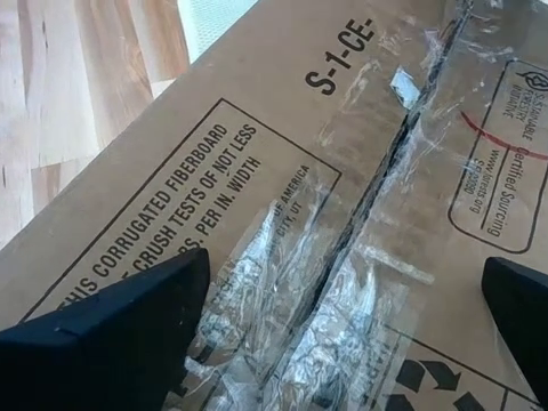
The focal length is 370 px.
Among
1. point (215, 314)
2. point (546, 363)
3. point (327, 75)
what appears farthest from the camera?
point (327, 75)

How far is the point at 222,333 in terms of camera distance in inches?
3.87

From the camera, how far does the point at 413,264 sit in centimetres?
10.7

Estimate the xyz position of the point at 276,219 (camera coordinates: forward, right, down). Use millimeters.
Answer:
(113, 1, 4)

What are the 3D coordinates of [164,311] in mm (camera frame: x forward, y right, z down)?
(83, -23, 23)

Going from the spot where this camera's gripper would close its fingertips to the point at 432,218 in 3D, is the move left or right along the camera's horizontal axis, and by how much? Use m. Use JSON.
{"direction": "right", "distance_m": 0.029}

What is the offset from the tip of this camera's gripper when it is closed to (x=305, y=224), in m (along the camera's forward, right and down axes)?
(0.005, -0.012, -0.015)

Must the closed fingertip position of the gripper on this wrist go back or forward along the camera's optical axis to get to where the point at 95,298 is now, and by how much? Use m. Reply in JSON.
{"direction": "back", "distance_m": 0.030}

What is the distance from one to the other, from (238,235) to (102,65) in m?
0.261

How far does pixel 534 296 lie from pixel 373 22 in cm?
12.0

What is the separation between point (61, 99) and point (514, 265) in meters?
0.310

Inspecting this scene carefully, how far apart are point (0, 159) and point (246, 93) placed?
21.6 centimetres

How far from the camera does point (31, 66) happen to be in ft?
0.995

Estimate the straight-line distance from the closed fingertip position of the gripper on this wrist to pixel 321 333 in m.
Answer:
0.019

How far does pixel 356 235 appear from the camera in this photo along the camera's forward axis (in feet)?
0.364

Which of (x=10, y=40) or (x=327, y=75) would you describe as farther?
(x=10, y=40)

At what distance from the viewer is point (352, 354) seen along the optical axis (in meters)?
0.097

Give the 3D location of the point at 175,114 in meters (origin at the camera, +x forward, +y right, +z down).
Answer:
(0.126, -0.032, -0.030)

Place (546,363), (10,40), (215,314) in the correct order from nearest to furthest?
(546,363), (215,314), (10,40)

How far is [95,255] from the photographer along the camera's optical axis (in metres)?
0.107

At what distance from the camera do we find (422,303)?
102mm

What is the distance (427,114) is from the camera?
0.426 feet

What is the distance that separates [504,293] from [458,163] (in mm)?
50

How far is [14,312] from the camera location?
0.101 metres

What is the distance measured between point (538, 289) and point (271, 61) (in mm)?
112

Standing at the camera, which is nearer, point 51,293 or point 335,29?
point 51,293
